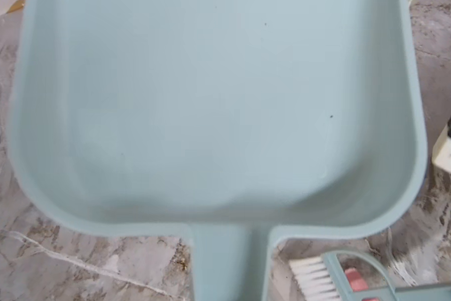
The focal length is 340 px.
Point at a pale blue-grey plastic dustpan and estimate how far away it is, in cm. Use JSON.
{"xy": [217, 109], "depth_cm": 12.0}
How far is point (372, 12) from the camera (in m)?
0.13
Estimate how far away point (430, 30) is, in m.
0.47
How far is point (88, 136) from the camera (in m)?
0.11
